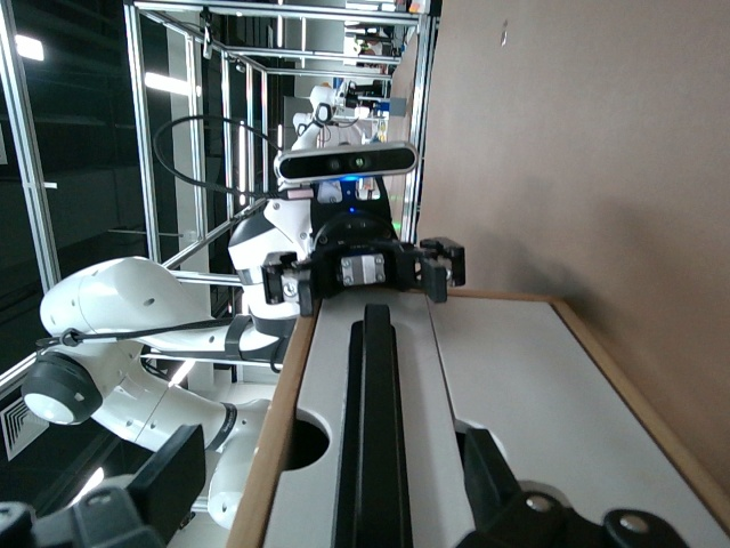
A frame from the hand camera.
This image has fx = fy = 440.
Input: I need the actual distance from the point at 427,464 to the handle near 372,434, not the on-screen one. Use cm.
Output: about 2.7 centimeters
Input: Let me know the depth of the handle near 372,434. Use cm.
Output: about 17.3 centimeters
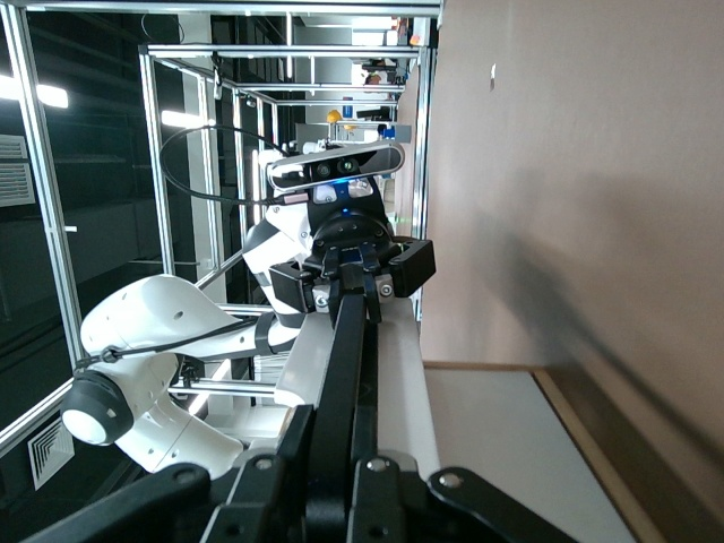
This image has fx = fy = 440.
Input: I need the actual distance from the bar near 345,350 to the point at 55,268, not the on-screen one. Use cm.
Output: about 155.2 centimeters
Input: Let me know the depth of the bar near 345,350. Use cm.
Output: about 18.9 centimeters
